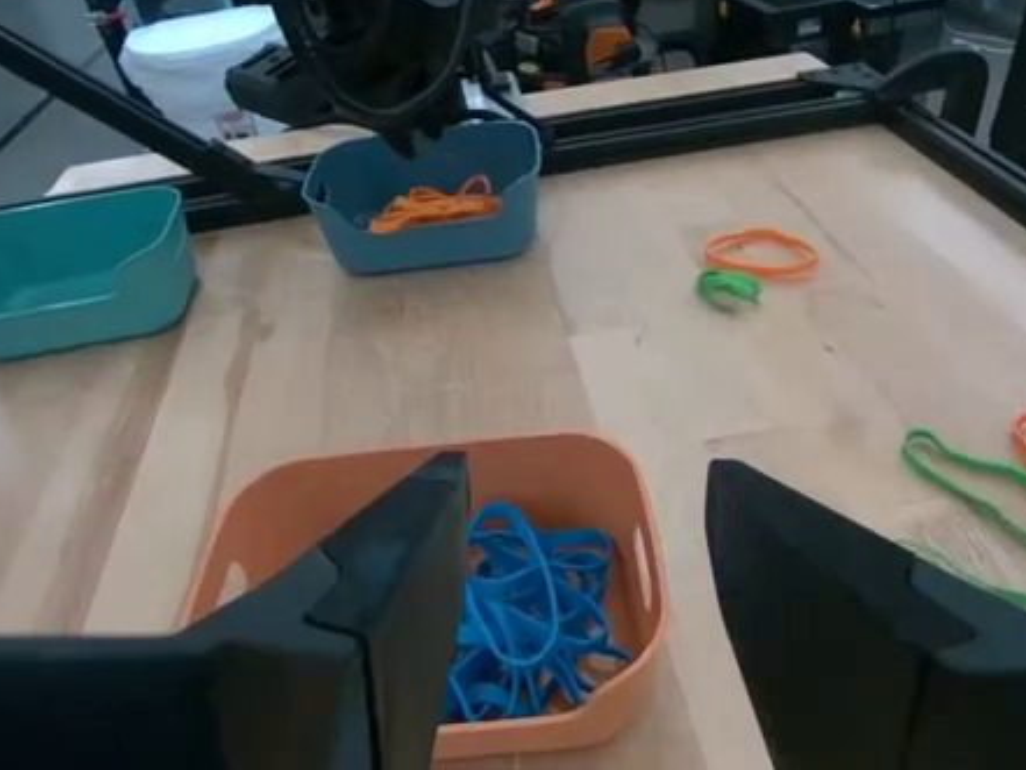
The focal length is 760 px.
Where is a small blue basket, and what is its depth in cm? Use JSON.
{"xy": [364, 175], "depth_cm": 54.9}
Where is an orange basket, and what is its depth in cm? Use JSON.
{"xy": [559, 475], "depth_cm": 29.8}
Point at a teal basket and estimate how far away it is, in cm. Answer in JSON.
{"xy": [63, 273], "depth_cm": 52.9}
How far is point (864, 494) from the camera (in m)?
0.326
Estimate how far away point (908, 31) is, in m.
2.006
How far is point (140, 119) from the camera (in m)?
0.539
